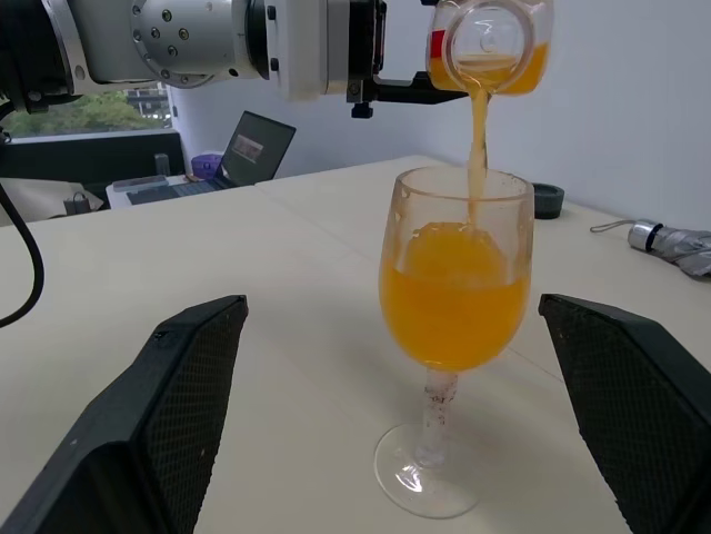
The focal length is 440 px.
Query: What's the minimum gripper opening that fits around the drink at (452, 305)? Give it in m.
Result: 0.065m.
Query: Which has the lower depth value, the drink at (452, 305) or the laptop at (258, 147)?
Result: The drink.
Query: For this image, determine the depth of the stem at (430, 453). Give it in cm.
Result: 26.2cm.
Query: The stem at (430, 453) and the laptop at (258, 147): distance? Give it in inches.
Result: 41.8in.
